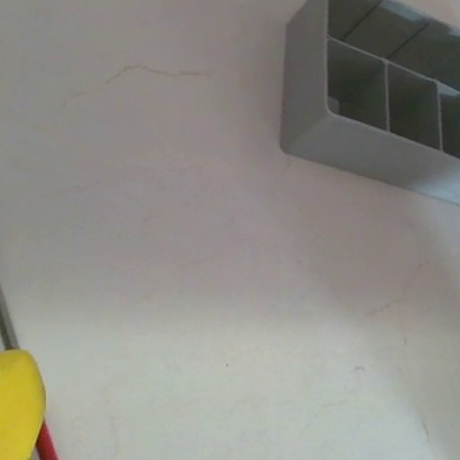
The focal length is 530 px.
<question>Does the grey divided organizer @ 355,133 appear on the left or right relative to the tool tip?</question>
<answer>right</answer>
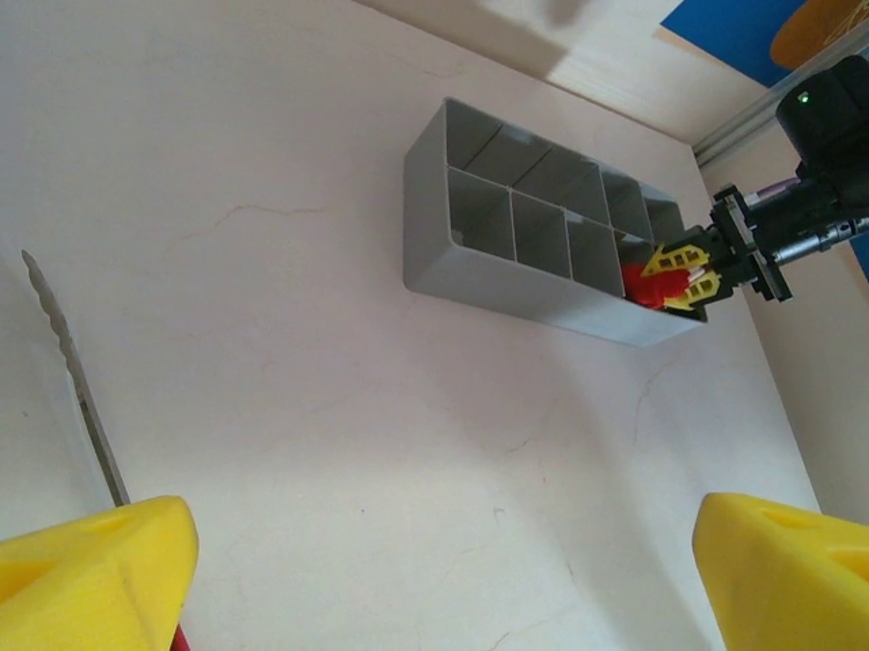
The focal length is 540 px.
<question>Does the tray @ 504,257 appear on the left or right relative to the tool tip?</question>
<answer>right</answer>
